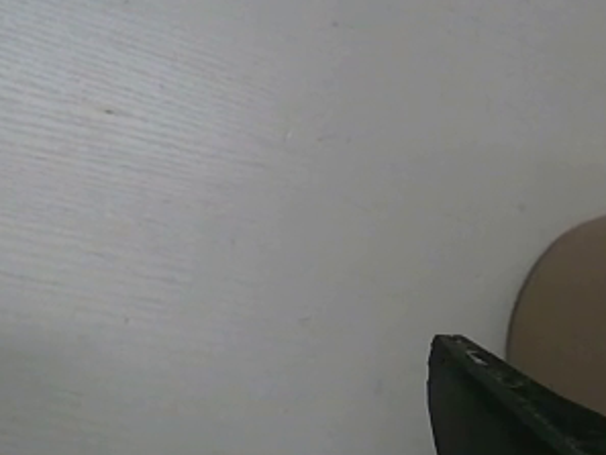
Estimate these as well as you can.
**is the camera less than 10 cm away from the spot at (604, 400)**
No

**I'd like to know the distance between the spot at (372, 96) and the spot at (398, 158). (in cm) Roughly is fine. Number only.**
3

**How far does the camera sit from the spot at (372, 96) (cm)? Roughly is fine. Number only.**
38

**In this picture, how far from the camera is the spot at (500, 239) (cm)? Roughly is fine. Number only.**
41

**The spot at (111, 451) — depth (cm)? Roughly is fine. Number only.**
31

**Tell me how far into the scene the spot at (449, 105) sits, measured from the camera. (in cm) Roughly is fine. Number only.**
40

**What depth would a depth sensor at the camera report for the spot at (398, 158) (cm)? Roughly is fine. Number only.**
39

